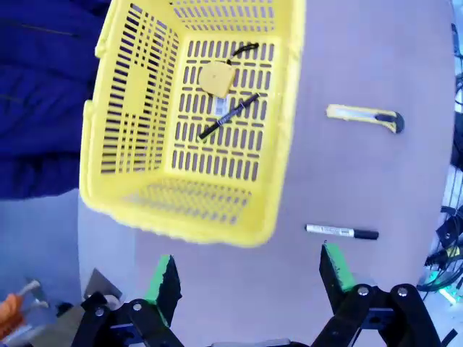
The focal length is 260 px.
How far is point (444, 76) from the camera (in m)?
0.355
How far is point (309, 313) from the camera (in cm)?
45.4
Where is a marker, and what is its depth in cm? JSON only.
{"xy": [330, 230], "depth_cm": 43.0}
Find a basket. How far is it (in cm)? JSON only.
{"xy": [163, 182], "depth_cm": 43.4}
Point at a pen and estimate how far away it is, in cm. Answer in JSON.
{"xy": [247, 103], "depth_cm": 43.1}
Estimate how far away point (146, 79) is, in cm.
38.5
